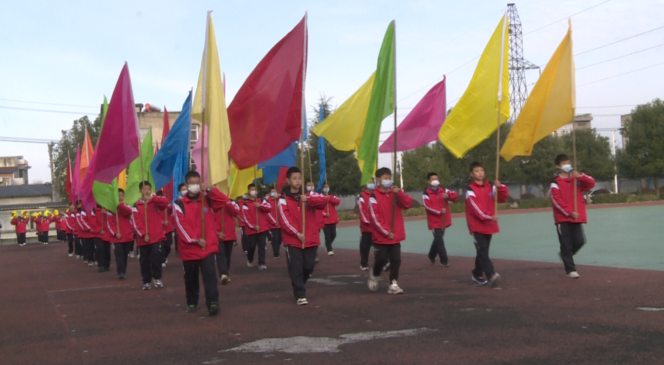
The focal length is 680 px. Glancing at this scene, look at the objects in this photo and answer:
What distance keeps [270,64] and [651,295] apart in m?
5.78

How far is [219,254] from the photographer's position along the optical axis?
12.3 metres

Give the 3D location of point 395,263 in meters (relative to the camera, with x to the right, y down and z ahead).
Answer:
(0.87, 1.11, 9.28)

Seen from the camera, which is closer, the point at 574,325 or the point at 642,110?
the point at 574,325

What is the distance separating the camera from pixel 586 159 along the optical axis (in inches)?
2484

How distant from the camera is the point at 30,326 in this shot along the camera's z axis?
8367mm

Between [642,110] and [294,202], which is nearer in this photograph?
[294,202]

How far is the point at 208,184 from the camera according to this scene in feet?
28.7

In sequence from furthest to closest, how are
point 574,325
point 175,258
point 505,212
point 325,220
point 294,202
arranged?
point 505,212 > point 175,258 > point 325,220 > point 294,202 > point 574,325

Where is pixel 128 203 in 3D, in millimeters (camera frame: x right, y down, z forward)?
(-4362, 456, 14539)

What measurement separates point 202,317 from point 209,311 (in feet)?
0.38

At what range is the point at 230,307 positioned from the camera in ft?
29.2

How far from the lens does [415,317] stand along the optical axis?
7.34m

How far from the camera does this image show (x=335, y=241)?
2341 centimetres

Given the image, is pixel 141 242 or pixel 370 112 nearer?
pixel 370 112

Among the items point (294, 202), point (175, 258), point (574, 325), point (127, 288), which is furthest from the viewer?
point (175, 258)

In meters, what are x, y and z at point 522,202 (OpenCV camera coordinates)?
(13.09, 1.40, 46.53)

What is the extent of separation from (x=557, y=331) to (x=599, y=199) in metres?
43.6

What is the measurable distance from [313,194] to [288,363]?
524 centimetres

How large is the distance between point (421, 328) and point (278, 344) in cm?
143

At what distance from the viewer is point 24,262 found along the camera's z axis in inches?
901

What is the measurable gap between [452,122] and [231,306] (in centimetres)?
427

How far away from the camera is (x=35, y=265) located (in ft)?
68.1
